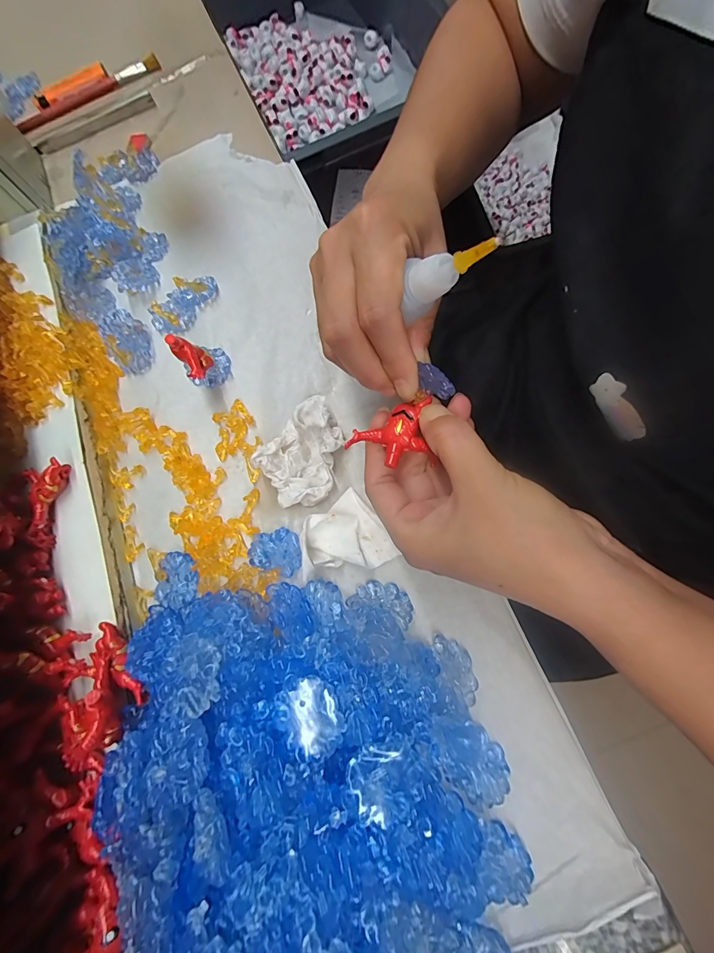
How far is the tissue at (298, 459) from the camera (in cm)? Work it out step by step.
Endpoints: (254, 466), (332, 414)
True size ~ 6.2 cm
Apparent size = sqrt((332 - 254)**2 + (466 - 414)**2) = 94 px
Focal length ~ 370 px
Distance = focal length * true size / apparent size = 370 * 6.2 / 94 = 24.4 cm
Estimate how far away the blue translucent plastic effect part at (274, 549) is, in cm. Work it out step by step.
Endpoints: (248, 552), (301, 552)
True size ~ 3.4 cm
Apparent size = 301 - 248 = 53 px
Distance = focal length * true size / apparent size = 370 * 3.4 / 53 = 23.7 cm
